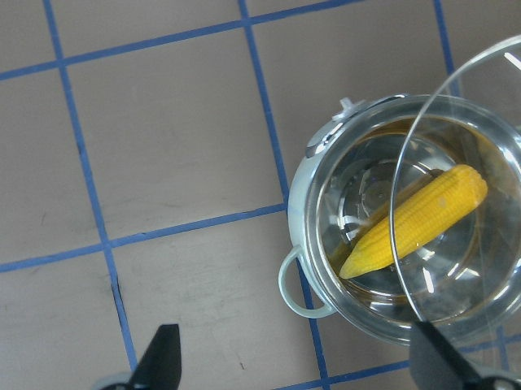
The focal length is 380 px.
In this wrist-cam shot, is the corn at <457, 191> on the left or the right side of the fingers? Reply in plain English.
In this image, the corn at <457, 191> sits on the gripper's right.
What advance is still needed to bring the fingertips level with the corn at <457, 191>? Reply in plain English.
The fingertips would draw level with the corn at <457, 191> after a forward move of 23.4 centimeters.
